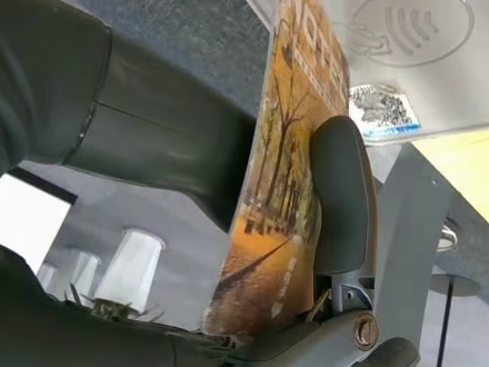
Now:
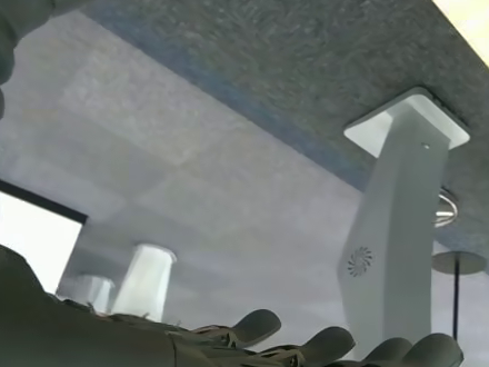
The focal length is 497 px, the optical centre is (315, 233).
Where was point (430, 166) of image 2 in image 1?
[436, 201]
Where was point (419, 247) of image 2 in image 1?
[414, 290]
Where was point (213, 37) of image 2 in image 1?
[221, 44]
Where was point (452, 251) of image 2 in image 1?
[448, 274]
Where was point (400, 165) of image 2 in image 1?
[406, 195]
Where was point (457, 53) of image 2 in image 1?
hidden
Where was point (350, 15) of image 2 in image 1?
hidden
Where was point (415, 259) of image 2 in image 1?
[408, 303]
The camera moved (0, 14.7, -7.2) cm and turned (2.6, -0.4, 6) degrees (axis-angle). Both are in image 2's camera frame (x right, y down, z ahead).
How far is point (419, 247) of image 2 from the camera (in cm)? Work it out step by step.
Match in image 1: (414, 290)
Lens distortion: small
Corrected for the turn = (414, 290) rotated by (-2.6, 0.4, -6) degrees = (425, 302)
Parallax in y = 302 - 247 = 55 px
Pixels from centre = 302 - 233 = 69 px
Depth = (focal length · move down - pixels from centre · move ahead) / parallax = (497 · 14.7 - 69 · (-7.2)) / 55 = (7305.9 - (-496.8)) / 55 = 7802.7 / 55 = 141.9 cm
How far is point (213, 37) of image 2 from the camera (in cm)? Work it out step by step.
Match in image 1: (221, 44)
Lens distortion: small
Corrected for the turn = (221, 44) rotated by (-2.6, 0.4, -6) degrees = (208, 80)
Parallax in y = 80 - 37 = 43 px
Pixels from centre = 80 - 233 = -153 px
Depth = (focal length · move down - pixels from centre · move ahead) / parallax = (497 · 14.7 - (-153) · (-7.2)) / 43 = (7305.9 - 1101.6) / 43 = 6204.3 / 43 = 144.3 cm
